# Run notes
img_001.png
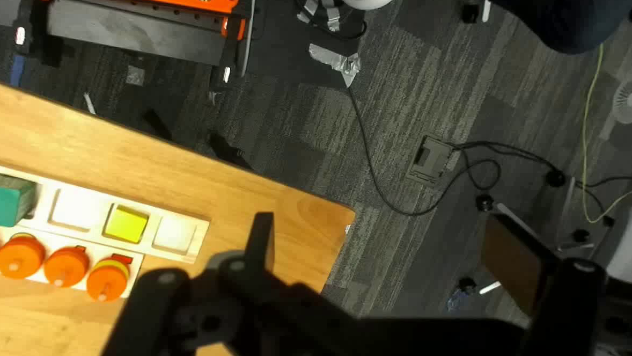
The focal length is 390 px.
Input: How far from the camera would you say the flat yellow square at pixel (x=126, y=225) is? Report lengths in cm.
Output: roughly 40 cm
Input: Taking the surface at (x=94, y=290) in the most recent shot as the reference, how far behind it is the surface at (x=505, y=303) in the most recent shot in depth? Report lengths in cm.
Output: roughly 148 cm
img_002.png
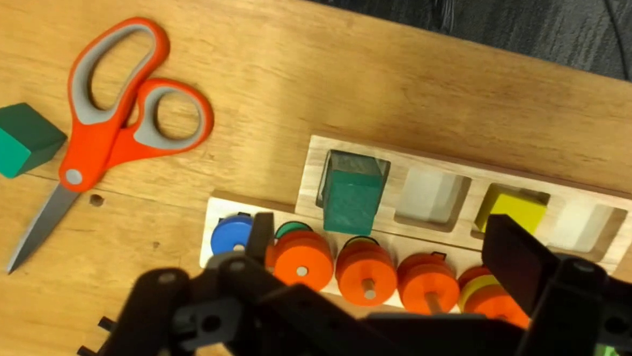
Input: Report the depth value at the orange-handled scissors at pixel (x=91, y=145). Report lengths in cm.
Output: roughly 23 cm
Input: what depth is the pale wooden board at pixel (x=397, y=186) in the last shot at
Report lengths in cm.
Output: roughly 24 cm
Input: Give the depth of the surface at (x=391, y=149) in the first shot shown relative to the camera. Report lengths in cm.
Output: roughly 150 cm
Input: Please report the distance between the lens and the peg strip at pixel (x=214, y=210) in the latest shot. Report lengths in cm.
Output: roughly 24 cm
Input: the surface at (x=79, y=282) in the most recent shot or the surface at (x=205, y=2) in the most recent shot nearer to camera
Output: the surface at (x=205, y=2) in the most recent shot
